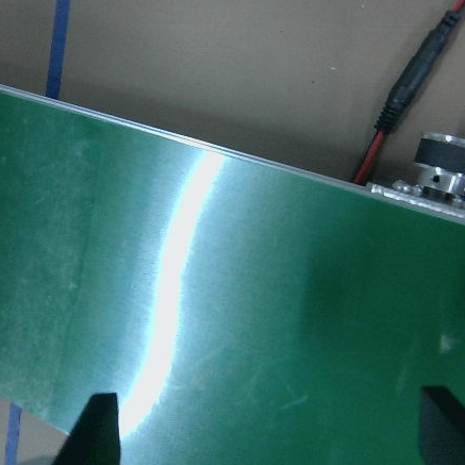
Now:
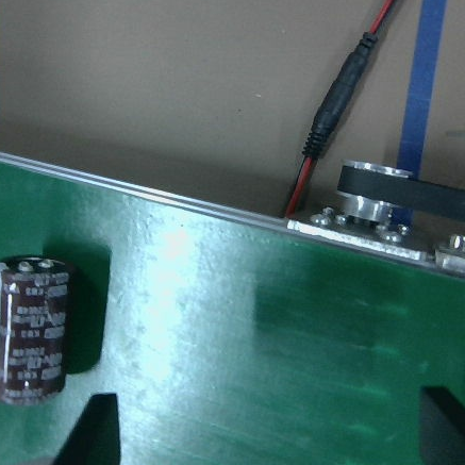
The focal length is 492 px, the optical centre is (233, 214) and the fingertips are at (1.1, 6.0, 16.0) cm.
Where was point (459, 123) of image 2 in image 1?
out of view
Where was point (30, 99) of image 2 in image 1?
[103, 61]
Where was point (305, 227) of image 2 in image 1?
[390, 193]
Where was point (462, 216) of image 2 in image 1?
out of view
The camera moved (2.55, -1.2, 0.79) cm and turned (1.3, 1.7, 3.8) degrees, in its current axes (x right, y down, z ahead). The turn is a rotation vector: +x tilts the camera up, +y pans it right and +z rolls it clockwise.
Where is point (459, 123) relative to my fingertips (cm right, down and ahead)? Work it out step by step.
In image 1: out of view, so can't triangulate
Depth ≈ 21.6 cm
Right of the camera = (x - centre x) × depth / focal length = (459 - 233) × 21.6 / 492 = 9.9 cm
Down from the camera = (y - centre y) × depth / focal length = (123 - 214) × 21.6 / 492 = -4.0 cm
From the fingertips = (right, down, depth) - fingertips = (9.9, -4.0, 21.6) - (1.1, 6.0, 16.0) = (8.8, -10.0, 5.6) cm
Between the fingers? no
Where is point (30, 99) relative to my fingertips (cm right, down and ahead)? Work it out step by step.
In image 1: (103, 61)
Lens distortion: small
Without the rotation = (103, 61) rotated by (-1.3, -1.7, -3.8) degrees = (79, 81)
Shift in x = 79 - 30 = 49 px
Pixels from centre = 79 - 233 = -154 px
Depth = (focal length × move right - pixels from centre × move ahead) / shift = (492 × 2.55 - (-154) × 0.79) / 49 = (1254.6 - (-121.66)) / 49 = 1376.26 / 49 = 28.1 cm
Right of the camera = (x - centre x) × depth / focal length = (30 - 233) × 28.1 / 492 = -11.6 cm
Down from the camera = (y - centre y) × depth / focal length = (99 - 214) × 28.1 / 492 = -6.6 cm
From the fingertips = (right, down, depth) - fingertips = (-11.6, -6.6, 28.1) - (1.1, 6.0, 16.0) = (-12.7, -12.6, 12.1) cm
Between the fingers? no
